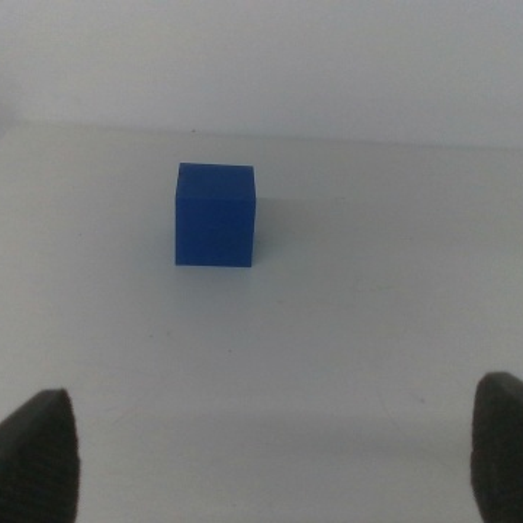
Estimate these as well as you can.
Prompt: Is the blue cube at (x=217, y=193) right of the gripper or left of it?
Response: left

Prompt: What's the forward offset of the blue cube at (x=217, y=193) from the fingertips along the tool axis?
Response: 0.302 metres

